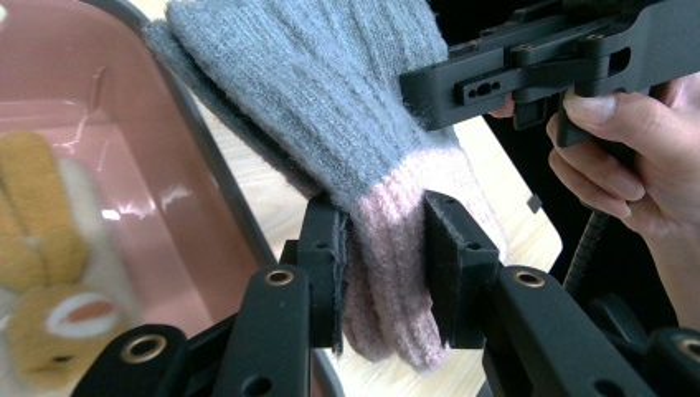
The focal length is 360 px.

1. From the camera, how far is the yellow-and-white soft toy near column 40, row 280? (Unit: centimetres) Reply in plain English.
About 15.1 cm from the camera.
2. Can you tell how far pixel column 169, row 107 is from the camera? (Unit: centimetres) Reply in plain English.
19.5 cm, roughly.
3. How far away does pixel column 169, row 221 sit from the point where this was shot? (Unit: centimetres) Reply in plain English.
23.2 cm, roughly.
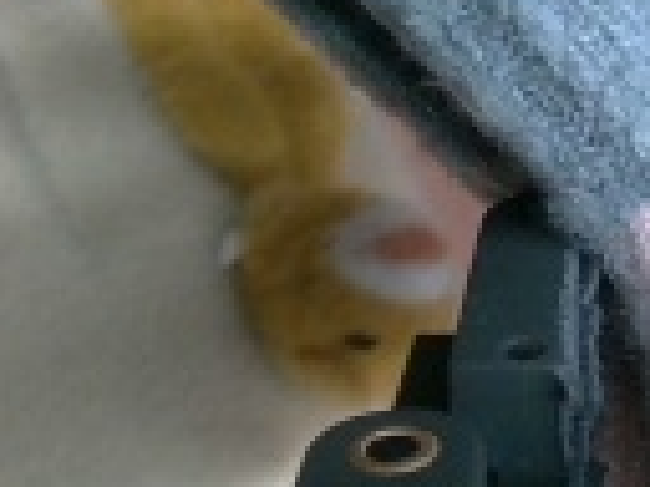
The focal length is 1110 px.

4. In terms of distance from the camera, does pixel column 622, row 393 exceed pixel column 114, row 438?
no
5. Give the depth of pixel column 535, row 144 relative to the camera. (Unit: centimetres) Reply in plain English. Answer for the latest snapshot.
Somewhere near 8.4 cm.
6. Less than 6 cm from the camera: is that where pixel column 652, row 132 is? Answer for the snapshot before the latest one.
no
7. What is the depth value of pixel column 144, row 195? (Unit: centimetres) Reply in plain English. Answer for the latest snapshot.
Close to 19.7 cm.
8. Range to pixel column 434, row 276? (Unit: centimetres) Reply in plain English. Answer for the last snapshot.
Pixel column 434, row 276 sits about 19.2 cm away.
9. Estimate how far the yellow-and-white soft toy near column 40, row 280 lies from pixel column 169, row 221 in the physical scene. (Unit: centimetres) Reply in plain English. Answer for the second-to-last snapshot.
~8.4 cm
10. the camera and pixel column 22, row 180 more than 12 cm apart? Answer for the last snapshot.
yes
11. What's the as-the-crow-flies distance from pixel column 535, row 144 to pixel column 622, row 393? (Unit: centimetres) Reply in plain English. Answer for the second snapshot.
It comes to 2.4 cm.
